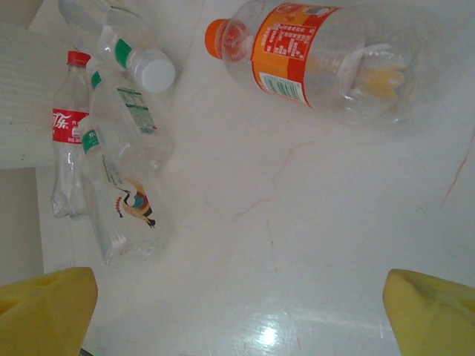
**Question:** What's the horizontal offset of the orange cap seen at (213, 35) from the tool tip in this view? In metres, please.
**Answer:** Left 0.02 m.

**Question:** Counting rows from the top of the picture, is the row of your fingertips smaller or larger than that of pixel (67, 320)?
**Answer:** Smaller.

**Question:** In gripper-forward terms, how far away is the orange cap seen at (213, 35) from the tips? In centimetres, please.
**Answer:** 18 cm.

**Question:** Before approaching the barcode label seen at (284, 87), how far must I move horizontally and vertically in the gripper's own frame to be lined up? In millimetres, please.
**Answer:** Right 26 mm, up 43 mm.

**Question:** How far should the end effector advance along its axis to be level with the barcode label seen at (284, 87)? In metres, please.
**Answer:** 0.11 m.

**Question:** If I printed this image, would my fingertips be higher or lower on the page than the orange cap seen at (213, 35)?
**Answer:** Lower.

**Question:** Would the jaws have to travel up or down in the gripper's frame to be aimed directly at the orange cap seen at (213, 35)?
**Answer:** Up.

